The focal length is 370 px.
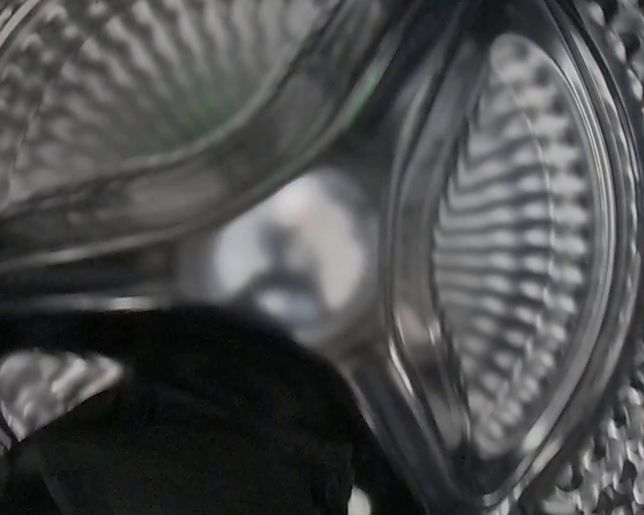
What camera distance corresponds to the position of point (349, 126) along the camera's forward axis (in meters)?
0.178

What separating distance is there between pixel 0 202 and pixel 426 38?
0.249 metres

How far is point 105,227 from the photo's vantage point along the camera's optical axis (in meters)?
0.173

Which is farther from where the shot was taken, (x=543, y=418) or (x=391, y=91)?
(x=543, y=418)

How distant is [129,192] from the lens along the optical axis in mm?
173

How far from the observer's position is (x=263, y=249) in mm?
178

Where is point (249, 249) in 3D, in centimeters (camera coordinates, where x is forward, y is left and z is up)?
(17.8, 3.4, 0.5)

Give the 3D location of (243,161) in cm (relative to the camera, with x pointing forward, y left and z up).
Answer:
(17.5, 3.6, 4.6)

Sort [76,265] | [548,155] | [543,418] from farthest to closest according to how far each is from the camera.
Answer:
[543,418], [548,155], [76,265]

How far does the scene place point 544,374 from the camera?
251 mm

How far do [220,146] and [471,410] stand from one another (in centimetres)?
23.0

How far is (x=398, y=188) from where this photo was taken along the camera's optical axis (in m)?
0.188

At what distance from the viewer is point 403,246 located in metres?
0.192

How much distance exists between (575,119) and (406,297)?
0.174 metres

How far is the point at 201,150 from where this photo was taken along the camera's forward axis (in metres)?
0.173

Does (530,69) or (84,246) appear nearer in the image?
(84,246)

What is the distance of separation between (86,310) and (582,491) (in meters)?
0.336
